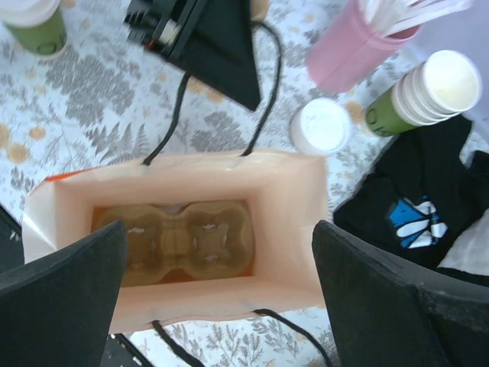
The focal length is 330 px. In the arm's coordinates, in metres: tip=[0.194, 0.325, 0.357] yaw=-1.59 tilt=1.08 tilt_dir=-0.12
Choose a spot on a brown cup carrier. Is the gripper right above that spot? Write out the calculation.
Brown cup carrier: at (196, 241)
Going straight down, the gripper lands at: (179, 245)
Offset right in the image ~ 0.024 m
Offset up in the image ~ 0.005 m
Image right, in the arm's axes = (cos(yaw), sin(yaw)) = (cos(-1.59), sin(-1.59)) = (-0.019, -1.000)
Image up, in the arm's axes = (-sin(yaw), cos(yaw)) = (1.000, -0.019)
Move = offset right * image right + offset up * image up = 0.024 * (-0.019, -1.000) + 0.005 * (1.000, -0.019) = (0.005, -0.024) m
Goal = tip + move = (0.194, 0.325) + (0.005, -0.024) = (0.199, 0.301) m
Length of the move = sqrt(0.005**2 + (-0.024)**2) = 0.025 m
Lined up (within 0.02 m)? 0.025 >= 0.02, so no
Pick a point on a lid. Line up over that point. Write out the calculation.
Lid: at (319, 129)
Going straight down, the gripper lands at: (179, 245)
Offset right in the image ~ 0.220 m
Offset up in the image ~ 0.182 m
Image right, in the arm's axes = (cos(yaw), sin(yaw)) = (cos(-1.59), sin(-1.59)) = (-0.019, -1.000)
Image up, in the arm's axes = (-sin(yaw), cos(yaw)) = (1.000, -0.019)
Move = offset right * image right + offset up * image up = 0.220 * (-0.019, -1.000) + 0.182 * (1.000, -0.019) = (0.178, -0.223) m
Goal = tip + move = (0.194, 0.325) + (0.178, -0.223) = (0.372, 0.102) m
Length of the move = sqrt(0.178**2 + (-0.223)**2) = 0.285 m
Lined up already (within 0.02 m)? 0.285 >= 0.02, so no
